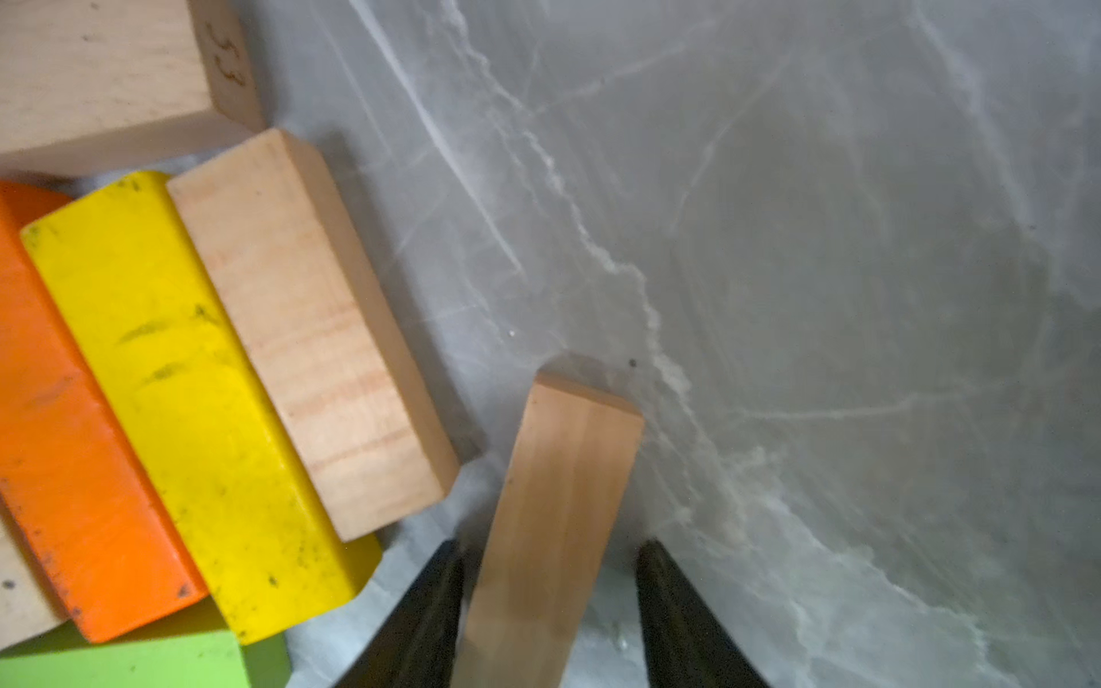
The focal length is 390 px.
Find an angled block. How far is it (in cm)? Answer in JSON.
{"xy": [258, 202], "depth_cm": 7.6}
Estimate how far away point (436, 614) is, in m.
0.075
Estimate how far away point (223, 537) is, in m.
0.081
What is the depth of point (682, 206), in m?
0.088
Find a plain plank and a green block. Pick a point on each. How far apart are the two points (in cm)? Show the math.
Plain plank: pixel (578, 438), depth ≈ 8.0 cm
Green block: pixel (185, 651), depth ≈ 8.6 cm
Offset in the image plane ≈ 9.9 cm
Depth offset = 8.6 − 8.0 = 0.6 cm
Distance = √(offset in the image plane² + depth offset²) = √(9.9² + 0.6²) = 9.9 cm
